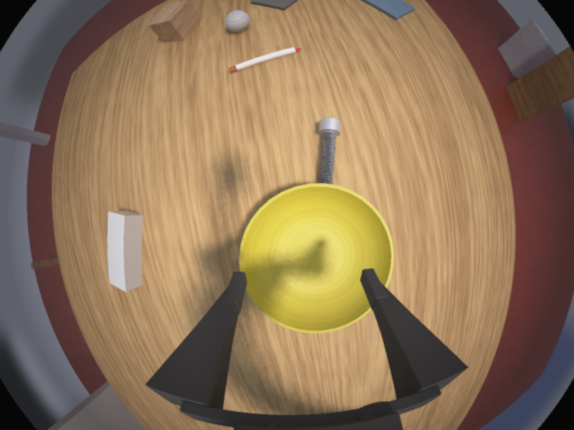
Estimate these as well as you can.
> Find the depth of the block @ column 124, row 249.
Approximately 22.1 centimeters.
> i need the depth for the pen @ column 263, row 59
Around 22.8 centimeters.
> What is the distance between the camera and the tile @ column 390, row 9?
Roughly 20.4 centimeters.
> Please report the distance between the lens and the ball @ column 237, row 21.
20.6 centimeters.
> Guess how far the bolt @ column 328, row 145 is from the lens.
21.3 centimeters or so.
